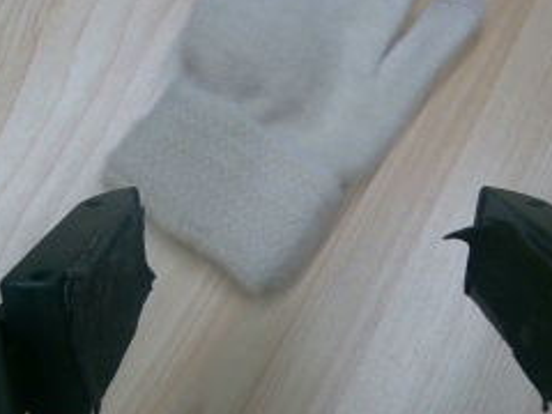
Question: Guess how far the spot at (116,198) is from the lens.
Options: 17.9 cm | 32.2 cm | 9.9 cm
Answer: 9.9 cm

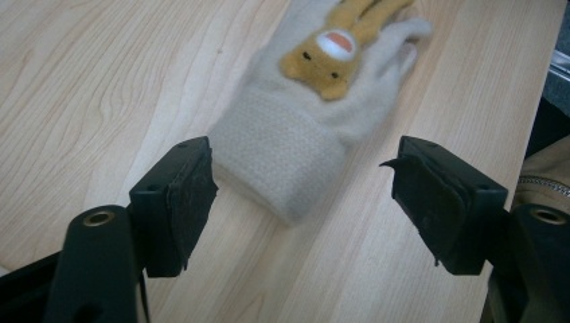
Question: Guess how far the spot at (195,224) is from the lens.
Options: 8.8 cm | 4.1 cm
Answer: 8.8 cm

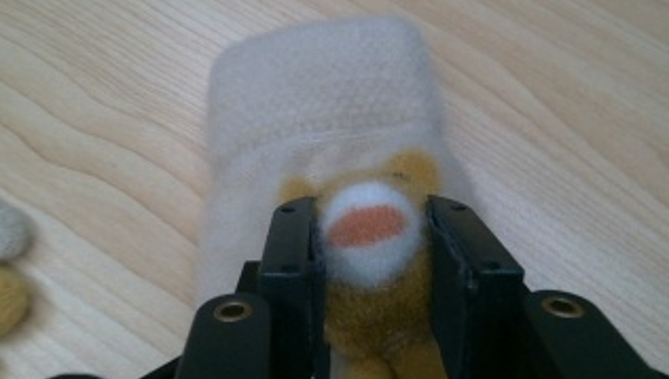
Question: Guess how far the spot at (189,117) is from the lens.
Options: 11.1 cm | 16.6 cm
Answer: 16.6 cm

